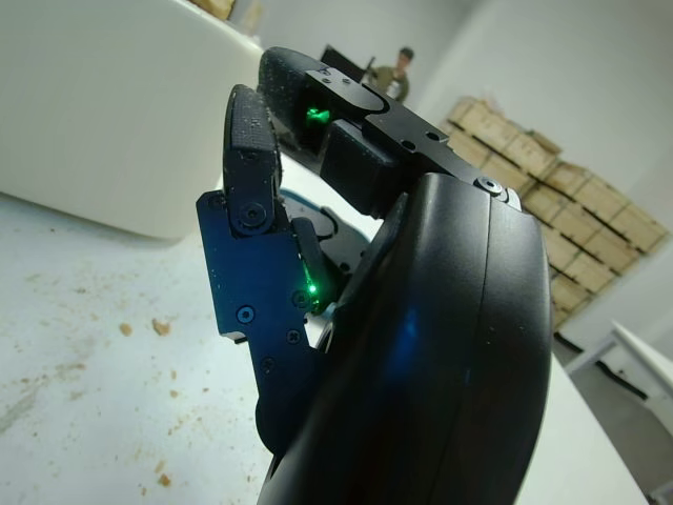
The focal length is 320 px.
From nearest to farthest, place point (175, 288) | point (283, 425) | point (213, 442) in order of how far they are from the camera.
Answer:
point (283, 425) → point (213, 442) → point (175, 288)

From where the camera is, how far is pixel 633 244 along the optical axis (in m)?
2.817

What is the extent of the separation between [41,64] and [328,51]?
181.60 inches

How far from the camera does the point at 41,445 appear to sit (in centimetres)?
12.5

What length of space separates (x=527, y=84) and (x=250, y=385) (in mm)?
3932

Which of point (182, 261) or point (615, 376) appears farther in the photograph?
point (615, 376)

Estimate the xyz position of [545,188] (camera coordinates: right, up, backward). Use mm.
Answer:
(2152, 568, -3062)

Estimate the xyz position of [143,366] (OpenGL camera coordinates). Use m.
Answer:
(-0.100, -0.066, -0.173)

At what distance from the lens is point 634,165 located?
3048 mm

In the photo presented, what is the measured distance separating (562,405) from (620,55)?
3.956 metres

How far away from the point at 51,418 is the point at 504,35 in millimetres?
4087

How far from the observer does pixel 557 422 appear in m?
0.373

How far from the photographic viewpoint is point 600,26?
9.147 ft

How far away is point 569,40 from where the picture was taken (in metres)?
2.893

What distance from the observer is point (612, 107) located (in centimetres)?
296.8

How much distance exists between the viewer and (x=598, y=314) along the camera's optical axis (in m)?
3.074

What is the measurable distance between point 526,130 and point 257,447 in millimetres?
3791

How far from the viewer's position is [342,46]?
412.3 cm

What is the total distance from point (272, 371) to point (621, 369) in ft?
16.006

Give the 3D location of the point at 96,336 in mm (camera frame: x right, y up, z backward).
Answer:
(-125, -49, -172)

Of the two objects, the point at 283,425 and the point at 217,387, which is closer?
the point at 283,425

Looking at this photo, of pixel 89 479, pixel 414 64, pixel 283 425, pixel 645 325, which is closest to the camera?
pixel 283 425

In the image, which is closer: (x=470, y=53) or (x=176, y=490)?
(x=176, y=490)
